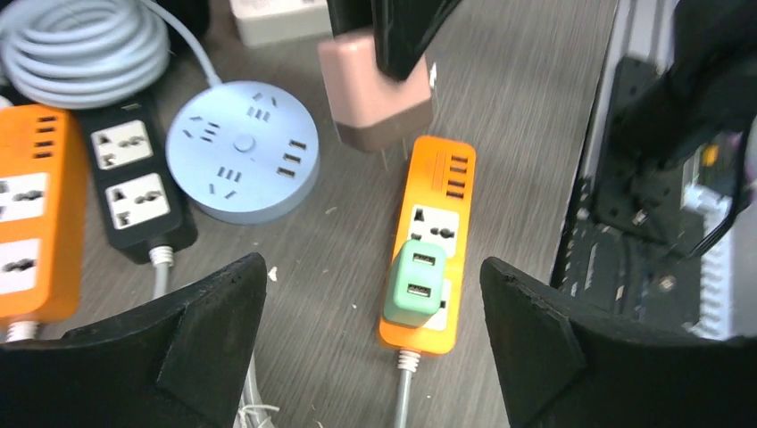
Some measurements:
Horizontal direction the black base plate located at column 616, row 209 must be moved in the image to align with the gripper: left.
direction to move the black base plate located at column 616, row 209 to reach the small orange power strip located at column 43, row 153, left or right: left
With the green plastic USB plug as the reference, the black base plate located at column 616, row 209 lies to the right in the picture.
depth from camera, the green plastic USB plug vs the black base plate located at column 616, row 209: closer
